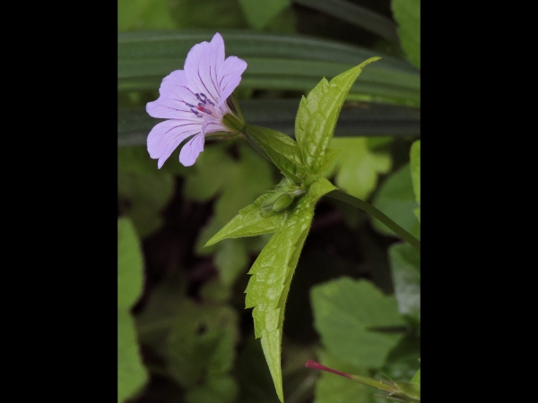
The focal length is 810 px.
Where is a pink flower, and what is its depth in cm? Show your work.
Pixel: (195, 101)
Edges: (159, 167), (223, 40)
Size in pixels = √((223 - 159)² + (167 - 40)²) = 142 px
Actual size ≈ 2.7 cm
Distance = focal length · actual size / size in pixels = 810 · 2.7 / 142 = 15.4 cm
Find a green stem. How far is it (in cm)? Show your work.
Pixel: (376, 215)
Edges: (333, 191), (420, 244)
Size in pixels = √((420 - 333)² + (244 - 191)²) = 102 px
Actual size ≈ 1.8 cm
Distance = focal length · actual size / size in pixels = 810 · 1.8 / 102 = 14.3 cm
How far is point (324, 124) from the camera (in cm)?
14.4
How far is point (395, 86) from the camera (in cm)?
21.9
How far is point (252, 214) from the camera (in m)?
0.148
